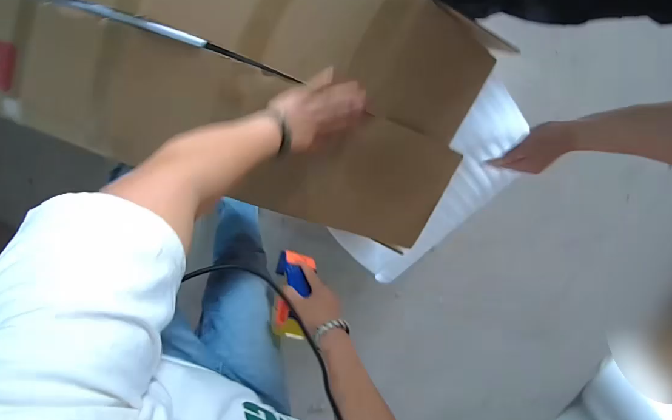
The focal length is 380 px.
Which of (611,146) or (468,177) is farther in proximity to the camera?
(468,177)

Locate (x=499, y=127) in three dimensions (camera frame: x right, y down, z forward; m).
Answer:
(0.363, -0.185, 0.767)

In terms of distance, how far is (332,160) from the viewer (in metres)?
0.603

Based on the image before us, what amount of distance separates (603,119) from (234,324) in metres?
0.668

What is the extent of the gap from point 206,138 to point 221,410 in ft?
0.772

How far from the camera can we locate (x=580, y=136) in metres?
0.457

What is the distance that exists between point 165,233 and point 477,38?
574mm

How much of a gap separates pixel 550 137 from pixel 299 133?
37.4 centimetres

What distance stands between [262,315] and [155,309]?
0.455 meters

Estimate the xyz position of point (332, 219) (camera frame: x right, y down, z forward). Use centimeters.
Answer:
(-0.6, 1.7, 66.2)

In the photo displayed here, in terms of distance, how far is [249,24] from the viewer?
0.462 m

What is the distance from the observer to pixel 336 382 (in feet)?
1.508

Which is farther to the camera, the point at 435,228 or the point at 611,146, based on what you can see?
the point at 435,228

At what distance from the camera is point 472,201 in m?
0.876

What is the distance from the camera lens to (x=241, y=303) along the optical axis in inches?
25.12

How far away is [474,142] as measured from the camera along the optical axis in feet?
2.581

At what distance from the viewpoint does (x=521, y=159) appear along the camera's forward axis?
1.742 ft

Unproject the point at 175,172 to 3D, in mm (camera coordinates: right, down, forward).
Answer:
(-130, -29, 281)

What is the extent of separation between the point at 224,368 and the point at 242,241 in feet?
1.123

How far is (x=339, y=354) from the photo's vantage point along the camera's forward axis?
19.43 inches
